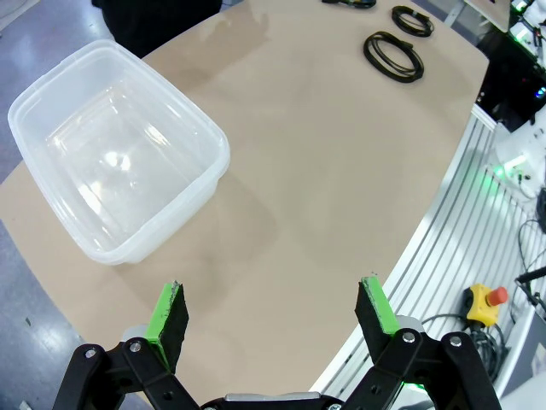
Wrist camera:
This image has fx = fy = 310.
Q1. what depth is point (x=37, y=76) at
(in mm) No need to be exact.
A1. 1534 mm

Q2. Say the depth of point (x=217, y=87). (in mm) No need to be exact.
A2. 522 mm

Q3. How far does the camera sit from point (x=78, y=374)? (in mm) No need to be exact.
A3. 73 mm

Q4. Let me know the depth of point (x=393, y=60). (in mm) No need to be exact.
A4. 626 mm

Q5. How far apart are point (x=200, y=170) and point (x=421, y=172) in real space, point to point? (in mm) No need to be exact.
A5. 386 mm

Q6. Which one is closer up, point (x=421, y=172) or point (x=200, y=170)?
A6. point (x=200, y=170)

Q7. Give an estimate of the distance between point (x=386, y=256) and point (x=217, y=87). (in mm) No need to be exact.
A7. 407 mm

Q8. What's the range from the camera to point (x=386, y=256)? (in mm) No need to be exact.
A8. 452 mm

